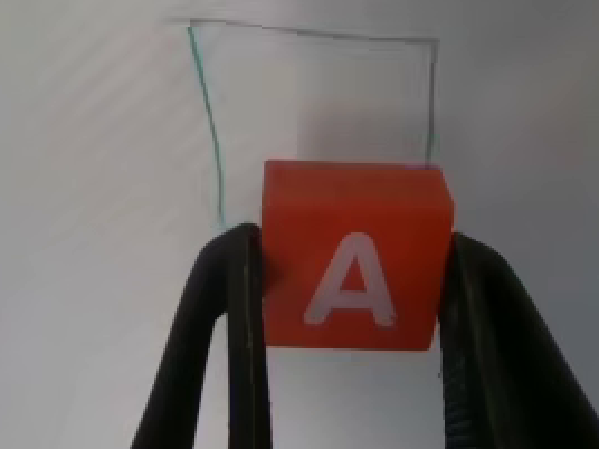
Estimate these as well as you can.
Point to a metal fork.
The camera can't see the metal fork from here.
Distance from camera to the block: does it exceed 300 mm? True or false?
false
